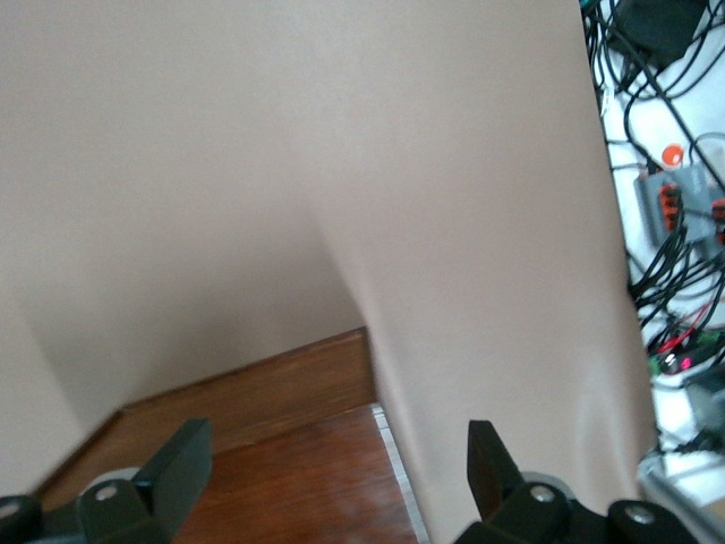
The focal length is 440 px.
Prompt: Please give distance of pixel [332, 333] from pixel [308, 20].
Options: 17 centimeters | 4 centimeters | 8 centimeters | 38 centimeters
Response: 38 centimeters

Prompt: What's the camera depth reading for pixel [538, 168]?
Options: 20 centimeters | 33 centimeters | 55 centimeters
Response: 55 centimeters

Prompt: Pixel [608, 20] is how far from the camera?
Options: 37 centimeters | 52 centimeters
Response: 52 centimeters

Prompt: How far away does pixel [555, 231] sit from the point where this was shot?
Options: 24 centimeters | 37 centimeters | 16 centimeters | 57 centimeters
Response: 57 centimeters

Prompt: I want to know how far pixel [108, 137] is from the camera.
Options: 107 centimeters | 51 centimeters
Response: 51 centimeters

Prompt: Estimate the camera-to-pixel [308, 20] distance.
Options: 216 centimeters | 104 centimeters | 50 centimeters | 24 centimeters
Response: 50 centimeters

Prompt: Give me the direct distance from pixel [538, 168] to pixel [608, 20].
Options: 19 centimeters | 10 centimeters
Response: 19 centimeters

